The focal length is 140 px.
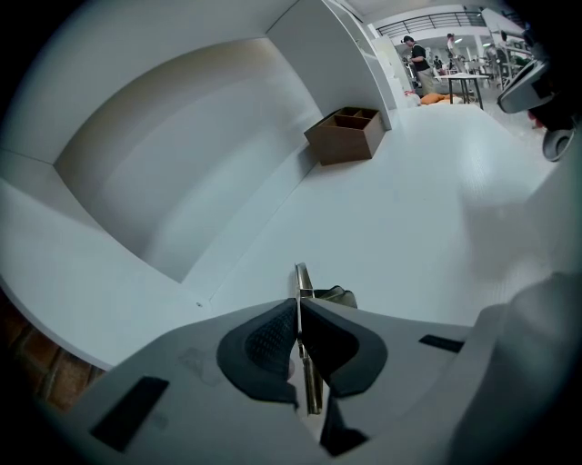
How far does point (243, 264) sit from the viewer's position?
0.915 ft

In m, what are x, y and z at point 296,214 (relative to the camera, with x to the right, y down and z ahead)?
(0.005, -0.038, 0.295)

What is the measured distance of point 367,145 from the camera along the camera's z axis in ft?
0.848

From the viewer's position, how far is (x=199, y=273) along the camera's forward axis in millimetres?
258

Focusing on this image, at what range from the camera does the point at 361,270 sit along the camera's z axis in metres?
0.151

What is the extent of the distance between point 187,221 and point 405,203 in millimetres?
463

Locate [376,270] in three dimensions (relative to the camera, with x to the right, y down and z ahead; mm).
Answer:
(94, 44, 140)

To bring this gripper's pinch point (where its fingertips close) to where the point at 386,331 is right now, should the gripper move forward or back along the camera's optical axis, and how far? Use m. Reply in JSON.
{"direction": "back", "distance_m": 0.058}

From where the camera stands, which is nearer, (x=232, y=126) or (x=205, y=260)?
(x=205, y=260)

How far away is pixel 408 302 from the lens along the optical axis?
10.0cm

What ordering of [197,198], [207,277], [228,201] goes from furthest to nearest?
[228,201] → [197,198] → [207,277]

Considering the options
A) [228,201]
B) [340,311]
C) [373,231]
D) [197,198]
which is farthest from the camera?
[228,201]

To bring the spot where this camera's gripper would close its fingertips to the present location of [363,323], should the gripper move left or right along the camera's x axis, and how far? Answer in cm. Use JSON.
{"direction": "right", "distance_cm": 3.0}

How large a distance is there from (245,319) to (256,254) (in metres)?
0.212

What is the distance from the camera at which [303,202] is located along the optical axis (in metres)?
0.313

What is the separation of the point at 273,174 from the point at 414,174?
0.315 m

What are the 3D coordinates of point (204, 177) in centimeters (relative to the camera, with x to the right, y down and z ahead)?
(-24.0, -14.7, 31.7)

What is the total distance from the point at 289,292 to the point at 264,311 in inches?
4.08

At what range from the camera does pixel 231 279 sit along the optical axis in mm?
268

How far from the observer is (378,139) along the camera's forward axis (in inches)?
11.53

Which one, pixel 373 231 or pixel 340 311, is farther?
pixel 373 231

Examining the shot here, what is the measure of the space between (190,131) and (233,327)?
0.447m

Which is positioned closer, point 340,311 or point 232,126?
point 340,311

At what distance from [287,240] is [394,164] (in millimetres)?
263

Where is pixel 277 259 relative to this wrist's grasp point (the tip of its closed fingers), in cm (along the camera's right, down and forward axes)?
(-3.6, -0.6, 12.7)

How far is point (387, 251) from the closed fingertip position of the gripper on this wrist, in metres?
0.114

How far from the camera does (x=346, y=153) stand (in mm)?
309
